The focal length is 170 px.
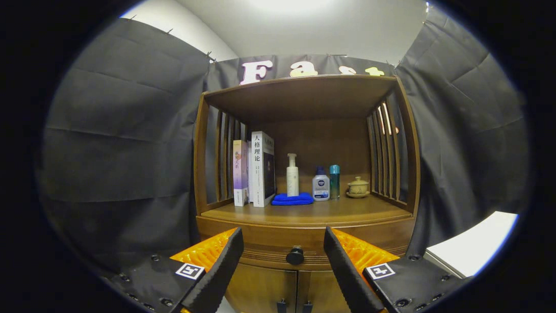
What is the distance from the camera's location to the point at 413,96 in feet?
3.355

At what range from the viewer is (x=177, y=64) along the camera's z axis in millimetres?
916

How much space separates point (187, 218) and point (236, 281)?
2.041ft

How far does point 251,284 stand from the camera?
31.1 cm

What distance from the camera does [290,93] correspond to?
18.16 inches

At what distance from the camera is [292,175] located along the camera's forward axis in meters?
0.582

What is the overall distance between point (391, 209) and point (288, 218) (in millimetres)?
272

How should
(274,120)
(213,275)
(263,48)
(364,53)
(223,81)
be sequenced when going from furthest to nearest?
(263,48), (364,53), (223,81), (274,120), (213,275)

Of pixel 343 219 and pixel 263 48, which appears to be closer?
pixel 343 219

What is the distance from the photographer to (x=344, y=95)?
1.493 ft

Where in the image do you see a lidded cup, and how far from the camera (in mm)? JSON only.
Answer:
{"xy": [358, 186], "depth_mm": 535}

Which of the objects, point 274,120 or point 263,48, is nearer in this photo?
point 274,120

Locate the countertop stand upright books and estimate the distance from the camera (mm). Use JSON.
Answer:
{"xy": [255, 170], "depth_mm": 507}

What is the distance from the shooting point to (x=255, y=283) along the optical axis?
12.20 inches

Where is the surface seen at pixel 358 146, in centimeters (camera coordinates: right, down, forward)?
(33.7, -5.4, 64.4)

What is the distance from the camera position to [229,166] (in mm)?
553

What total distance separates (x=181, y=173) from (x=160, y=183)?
15.2 cm

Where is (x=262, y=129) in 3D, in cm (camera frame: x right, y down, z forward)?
(-7.1, -14.4, 75.6)

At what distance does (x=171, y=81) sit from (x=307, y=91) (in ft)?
3.368

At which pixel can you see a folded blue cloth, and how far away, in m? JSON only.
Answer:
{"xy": [292, 199], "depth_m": 0.517}

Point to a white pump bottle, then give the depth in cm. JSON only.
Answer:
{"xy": [292, 175], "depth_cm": 58.2}
